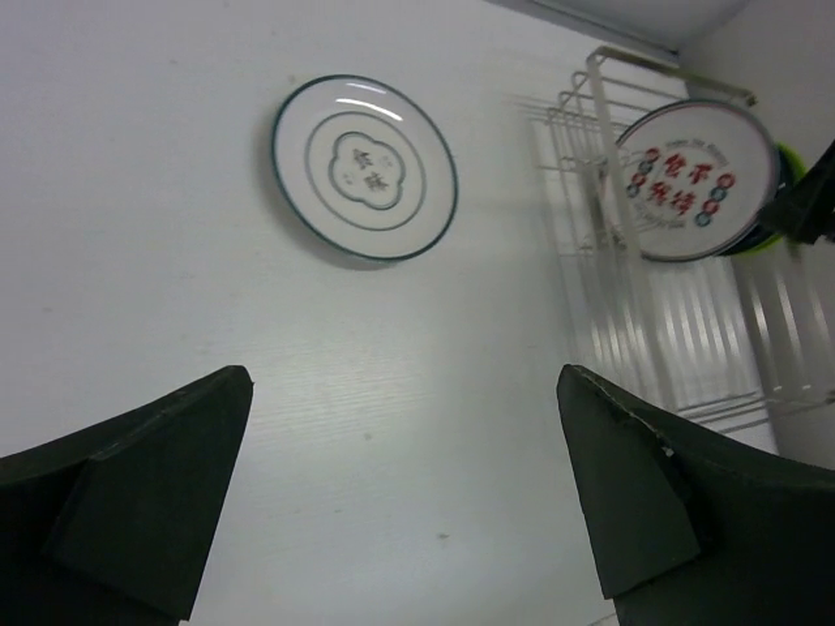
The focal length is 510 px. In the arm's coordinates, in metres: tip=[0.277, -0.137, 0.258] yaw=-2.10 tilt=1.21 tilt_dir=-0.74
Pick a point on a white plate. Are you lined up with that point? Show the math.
White plate: pixel (360, 157)
Spot straight below the gripper: (245, 427)
Error right in the image ≈ 0.078 m
Error up in the image ≈ 0.238 m
Image right, in the arm's axes = (cos(yaw), sin(yaw)) = (cos(-2.10), sin(-2.10)) = (-0.505, -0.863)
Image up, in the arm's axes = (-sin(yaw), cos(yaw)) = (0.863, -0.505)
Move = error right · image right + error up · image up = 0.078 · (-0.505, -0.863) + 0.238 · (0.863, -0.505) = (0.166, -0.188) m
Target = tip + move = (0.277, -0.137) + (0.166, -0.188) = (0.443, -0.325) m
Distance to move = √(0.166² + (-0.188)²) = 0.251 m
Lined up (within 0.02 m)? 0.251 ≥ 0.02, so no
